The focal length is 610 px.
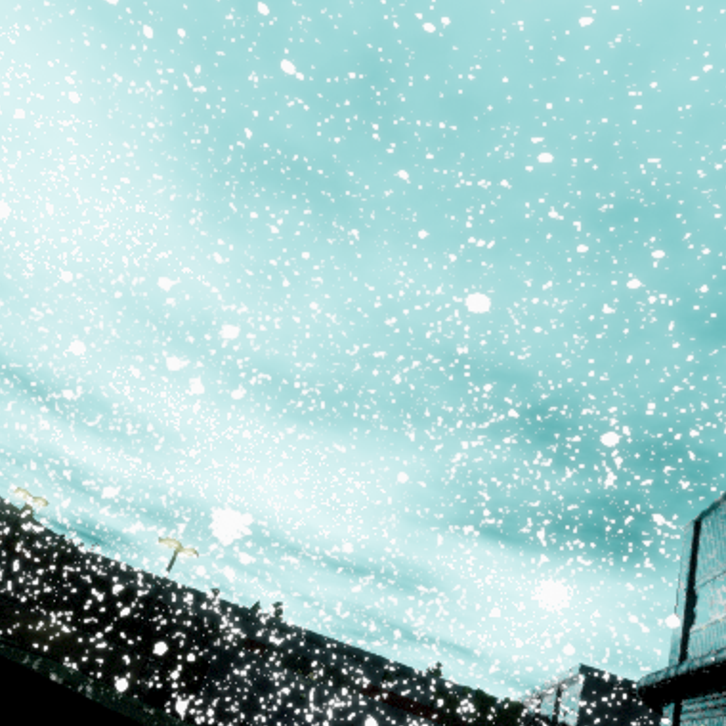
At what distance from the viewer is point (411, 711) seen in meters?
48.0

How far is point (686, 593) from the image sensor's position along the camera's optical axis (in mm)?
21670

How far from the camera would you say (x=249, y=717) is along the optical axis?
47921 millimetres

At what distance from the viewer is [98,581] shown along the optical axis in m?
44.4

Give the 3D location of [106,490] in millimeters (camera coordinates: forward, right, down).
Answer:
(8131, -3694, 1819)

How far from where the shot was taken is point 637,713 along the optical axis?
157 feet

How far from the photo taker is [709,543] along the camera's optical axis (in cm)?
2170

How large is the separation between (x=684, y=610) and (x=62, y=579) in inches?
2162

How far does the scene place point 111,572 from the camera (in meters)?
55.7

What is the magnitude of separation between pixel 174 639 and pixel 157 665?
18.7 feet

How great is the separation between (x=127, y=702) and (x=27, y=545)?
55.4m

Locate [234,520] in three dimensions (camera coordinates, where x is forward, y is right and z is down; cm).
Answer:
(242, -55, 66)

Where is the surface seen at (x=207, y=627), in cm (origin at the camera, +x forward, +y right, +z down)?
(4668, -1299, 2189)

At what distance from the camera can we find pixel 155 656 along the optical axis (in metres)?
41.2

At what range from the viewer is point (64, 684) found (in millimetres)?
4425

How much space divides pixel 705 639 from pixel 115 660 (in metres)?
34.1
